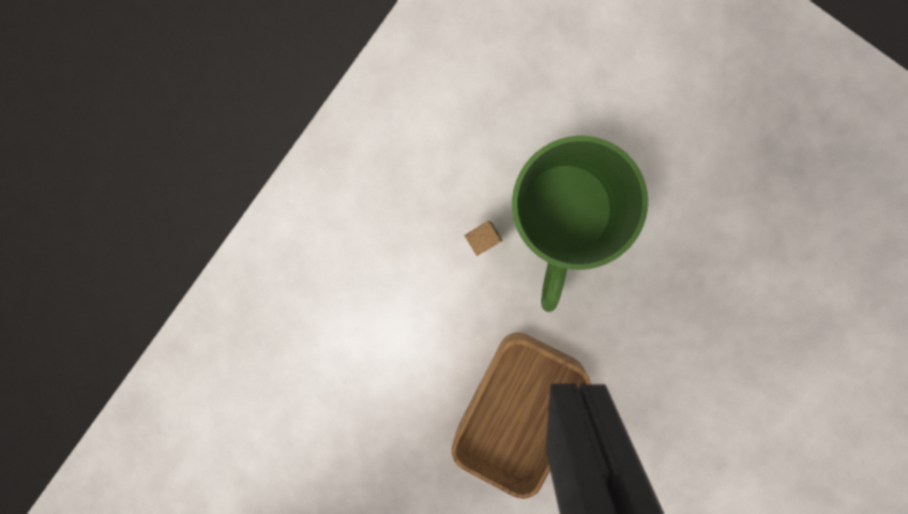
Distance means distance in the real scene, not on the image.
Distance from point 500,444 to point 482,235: 191 mm
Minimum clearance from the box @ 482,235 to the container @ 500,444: 73 mm
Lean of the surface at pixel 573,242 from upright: 90°
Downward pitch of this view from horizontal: 83°
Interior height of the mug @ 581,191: 89 mm
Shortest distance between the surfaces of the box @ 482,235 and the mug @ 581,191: 13 mm
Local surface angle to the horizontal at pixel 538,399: 0°
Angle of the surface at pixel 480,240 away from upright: 90°
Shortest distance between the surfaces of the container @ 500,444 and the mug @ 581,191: 32 mm
